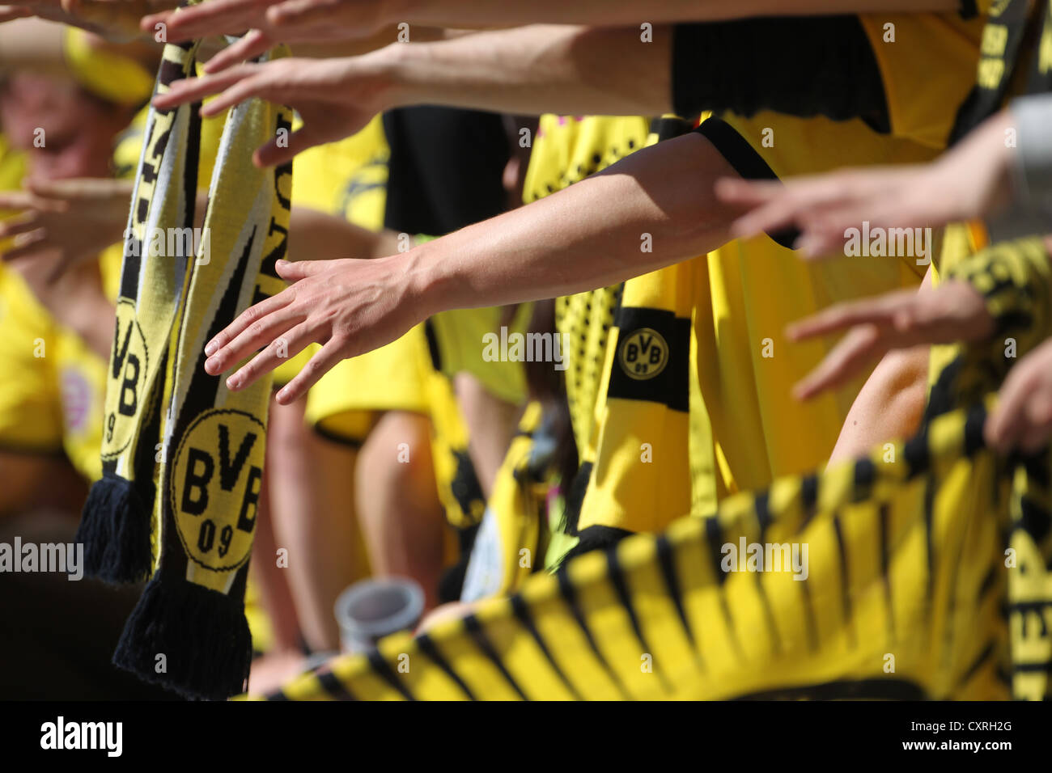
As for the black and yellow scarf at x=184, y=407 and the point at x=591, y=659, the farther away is the black and yellow scarf at x=184, y=407.
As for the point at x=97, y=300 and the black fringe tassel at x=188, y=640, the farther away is the point at x=97, y=300.
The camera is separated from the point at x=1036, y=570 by 1.5 meters.
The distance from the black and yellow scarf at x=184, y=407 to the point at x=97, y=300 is 1.0 meters.
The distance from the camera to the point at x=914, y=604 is 1.5 meters.
